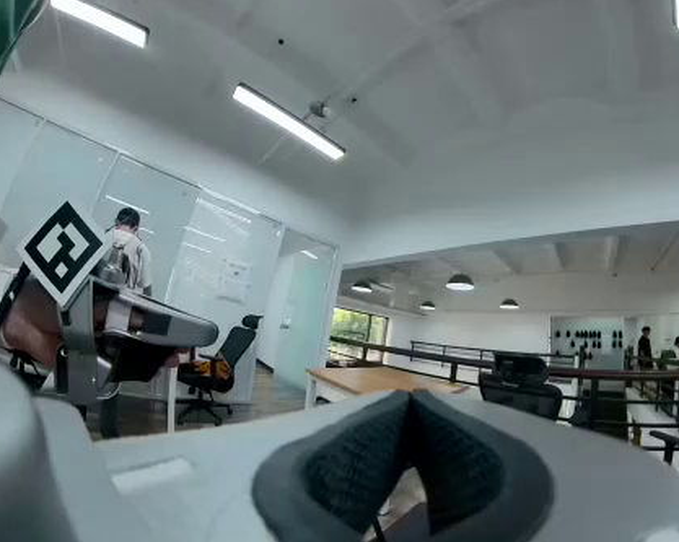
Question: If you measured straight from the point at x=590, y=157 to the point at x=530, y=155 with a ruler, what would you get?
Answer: About 2.1 ft.

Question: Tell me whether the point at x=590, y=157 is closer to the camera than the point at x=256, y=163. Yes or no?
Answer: Yes.

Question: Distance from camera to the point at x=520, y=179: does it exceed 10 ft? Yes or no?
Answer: No.

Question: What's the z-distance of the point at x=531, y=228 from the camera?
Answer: About 5.8 ft.

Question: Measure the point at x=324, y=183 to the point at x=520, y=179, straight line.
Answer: About 9.5 ft.

